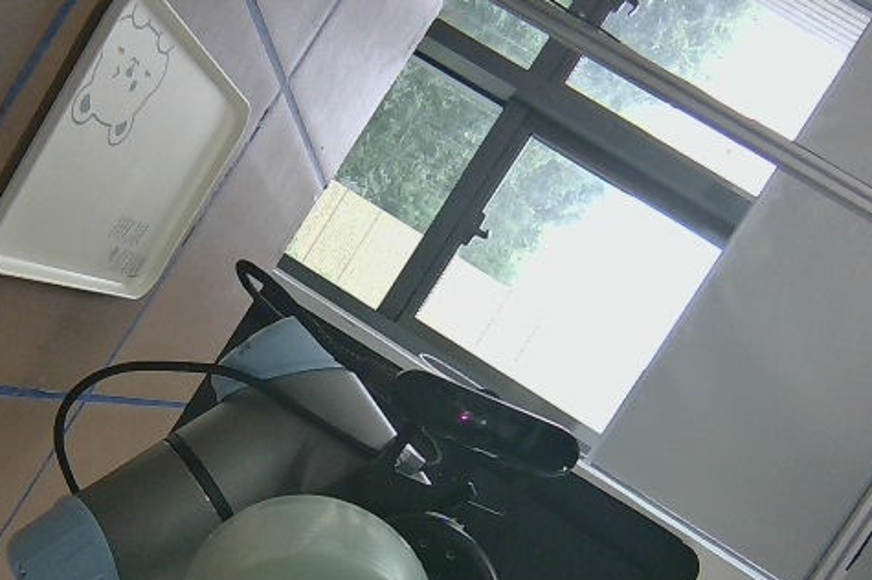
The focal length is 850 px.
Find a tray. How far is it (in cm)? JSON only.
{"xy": [140, 131], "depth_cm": 68.5}
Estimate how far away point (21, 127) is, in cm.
54.6
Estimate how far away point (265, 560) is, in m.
0.32
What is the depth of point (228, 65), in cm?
76.1
